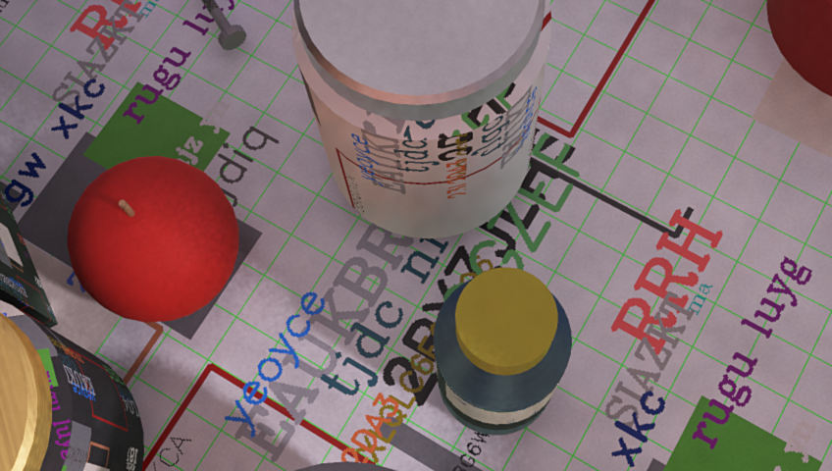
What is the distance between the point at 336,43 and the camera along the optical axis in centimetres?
29.8

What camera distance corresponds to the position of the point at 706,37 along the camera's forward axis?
0.428m

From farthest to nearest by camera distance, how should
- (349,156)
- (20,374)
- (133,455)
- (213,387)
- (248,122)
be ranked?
(248,122) > (213,387) > (133,455) > (349,156) > (20,374)

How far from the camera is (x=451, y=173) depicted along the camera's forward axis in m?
0.336

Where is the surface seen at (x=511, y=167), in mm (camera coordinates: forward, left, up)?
(364, -35, 25)

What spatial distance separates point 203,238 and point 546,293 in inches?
5.12

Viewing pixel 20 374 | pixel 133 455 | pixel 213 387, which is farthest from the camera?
pixel 213 387

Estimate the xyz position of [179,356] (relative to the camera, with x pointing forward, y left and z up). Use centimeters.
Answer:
(39.3, 9.2, -4.7)

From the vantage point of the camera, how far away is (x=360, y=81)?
11.55 inches

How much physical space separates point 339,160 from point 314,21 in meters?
0.069

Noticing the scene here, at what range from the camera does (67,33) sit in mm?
442

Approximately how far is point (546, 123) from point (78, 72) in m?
0.202

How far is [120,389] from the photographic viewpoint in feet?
1.211

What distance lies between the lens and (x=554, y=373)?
0.315 metres

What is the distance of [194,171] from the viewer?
37.2 cm

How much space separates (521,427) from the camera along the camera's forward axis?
372mm

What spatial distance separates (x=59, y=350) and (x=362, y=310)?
0.121m

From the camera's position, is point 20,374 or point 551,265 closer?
point 20,374

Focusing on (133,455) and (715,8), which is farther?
(715,8)

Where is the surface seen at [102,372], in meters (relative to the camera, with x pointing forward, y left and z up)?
(0.359, 0.112, -0.049)

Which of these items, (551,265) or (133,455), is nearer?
(133,455)

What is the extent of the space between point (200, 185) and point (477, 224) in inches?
4.23

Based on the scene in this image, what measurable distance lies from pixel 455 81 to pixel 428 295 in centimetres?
12.5
